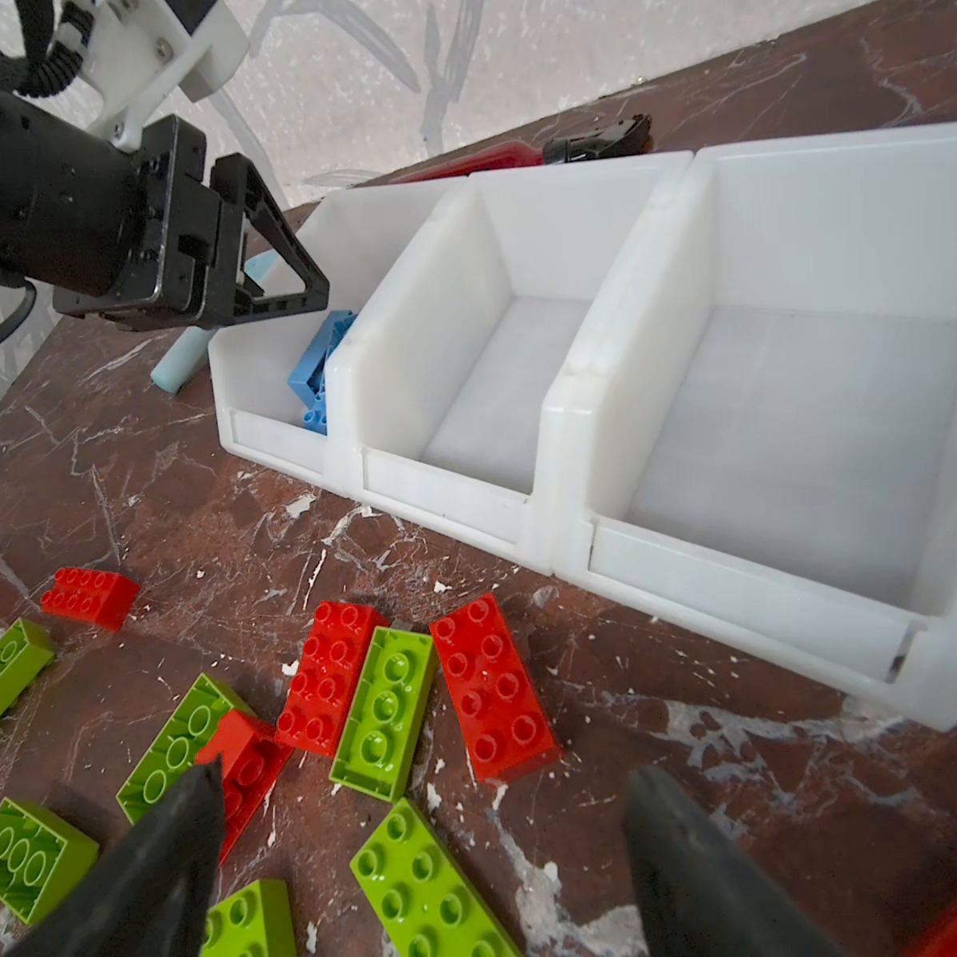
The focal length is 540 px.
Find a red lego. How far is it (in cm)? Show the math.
Location: (506, 729)
Endpoints: (456, 705), (527, 674)
Apparent size = √((527 - 456)² + (705 - 674)²) = 77 px
True size ≈ 3.0 cm
Distance from the camera = focal length · true size / apparent size = 540 · 3.0 / 77 = 21.0 cm
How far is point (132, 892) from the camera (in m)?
0.066
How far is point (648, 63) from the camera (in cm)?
45.9
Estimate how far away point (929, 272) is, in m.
0.218
